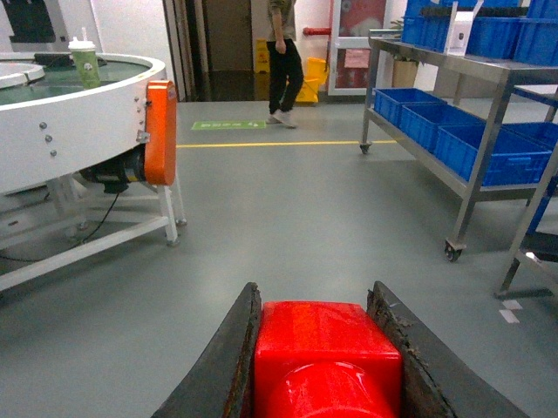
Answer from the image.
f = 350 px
### What's the depth to the steel shelf at x=452, y=65?
A: 1.2 m B: 1.6 m
B

### Distance of the spot at x=154, y=214 relative to the red block at x=323, y=348?
A: 3.3 m B: 1.8 m C: 5.9 m
B

### Tell me which of the red block at x=323, y=348 and the spot at x=153, y=119 is more distant from the lens.
A: the spot at x=153, y=119 B: the red block at x=323, y=348
A

### Does the spot at x=326, y=377 appear closer to the camera than the spot at x=154, y=214 in this picture?
A: Yes B: No
A

### Tell me if the spot at x=354, y=318 is farther away than the spot at x=393, y=111.
A: Yes B: No
B

### Give the 3D distance separating the spot at x=326, y=377 and the spot at x=508, y=324.
A: 0.5 m B: 0.9 m C: 1.6 m
C

